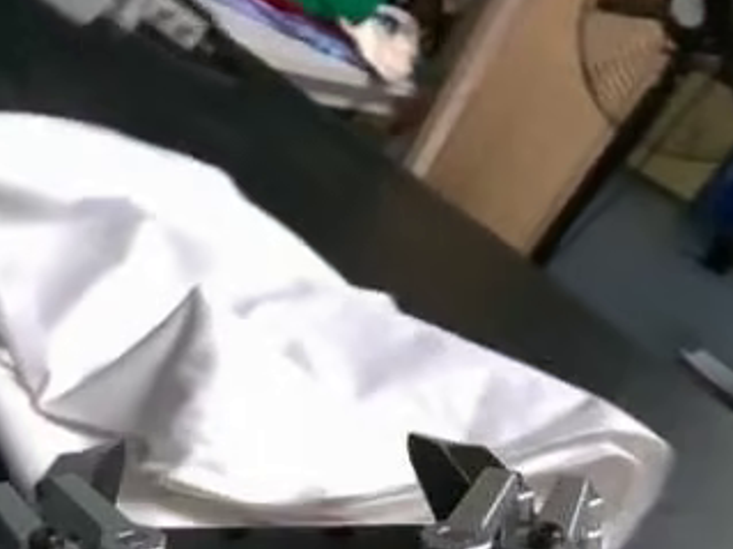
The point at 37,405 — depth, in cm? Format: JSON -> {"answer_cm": 25.5}
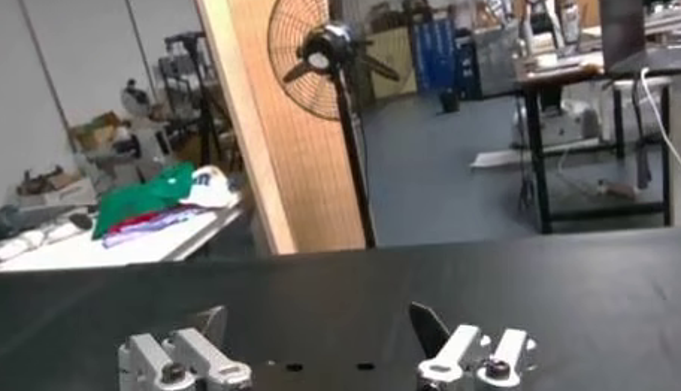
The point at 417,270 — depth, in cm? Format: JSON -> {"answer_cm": 67.3}
